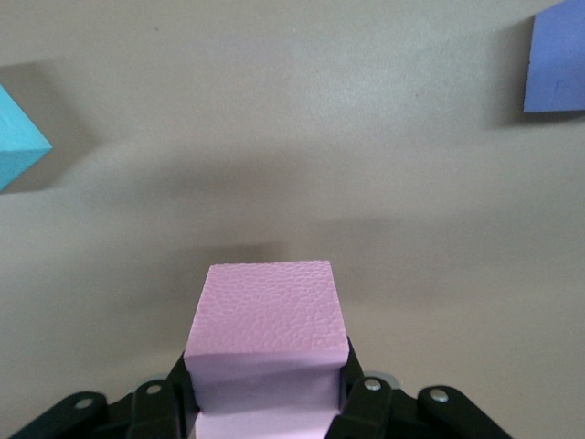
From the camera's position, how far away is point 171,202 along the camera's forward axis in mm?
250

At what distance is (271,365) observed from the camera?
0.400 ft

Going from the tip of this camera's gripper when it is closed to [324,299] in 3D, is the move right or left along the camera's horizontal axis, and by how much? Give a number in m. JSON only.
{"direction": "right", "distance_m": 0.024}

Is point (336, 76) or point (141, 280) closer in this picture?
point (336, 76)

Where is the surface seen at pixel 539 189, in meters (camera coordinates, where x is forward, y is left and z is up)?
(0.247, -0.173, 0.022)

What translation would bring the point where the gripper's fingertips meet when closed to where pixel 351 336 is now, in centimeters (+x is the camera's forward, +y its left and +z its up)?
(11.2, -5.5, -3.0)

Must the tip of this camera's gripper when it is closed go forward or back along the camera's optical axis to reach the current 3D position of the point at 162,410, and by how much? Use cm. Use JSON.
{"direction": "back", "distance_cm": 6.2}

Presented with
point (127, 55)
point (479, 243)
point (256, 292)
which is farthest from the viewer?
point (479, 243)

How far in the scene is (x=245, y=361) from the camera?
0.396ft

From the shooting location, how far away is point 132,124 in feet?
0.777

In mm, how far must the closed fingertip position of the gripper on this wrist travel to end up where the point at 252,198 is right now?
115

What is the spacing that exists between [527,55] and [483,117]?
1.77 inches

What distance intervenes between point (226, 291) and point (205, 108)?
136mm

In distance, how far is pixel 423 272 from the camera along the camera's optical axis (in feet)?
0.862

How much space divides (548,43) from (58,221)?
341 millimetres

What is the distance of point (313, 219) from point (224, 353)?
146 millimetres

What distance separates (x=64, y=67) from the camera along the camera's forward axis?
22.8cm

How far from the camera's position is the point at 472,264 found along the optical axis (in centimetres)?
26.1

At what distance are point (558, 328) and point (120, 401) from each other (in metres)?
0.310

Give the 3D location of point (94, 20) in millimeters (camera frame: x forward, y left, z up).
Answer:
(221, 126, 127)

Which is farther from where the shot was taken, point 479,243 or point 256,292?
point 479,243

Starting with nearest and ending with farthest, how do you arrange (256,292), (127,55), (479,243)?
(256,292), (127,55), (479,243)

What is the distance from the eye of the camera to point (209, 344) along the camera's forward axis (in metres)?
0.124

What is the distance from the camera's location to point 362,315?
0.272 m

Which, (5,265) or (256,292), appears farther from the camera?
(5,265)

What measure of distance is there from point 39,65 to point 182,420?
23.8cm

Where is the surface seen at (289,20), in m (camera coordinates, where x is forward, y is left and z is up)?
(0.221, 0.003, 0.126)
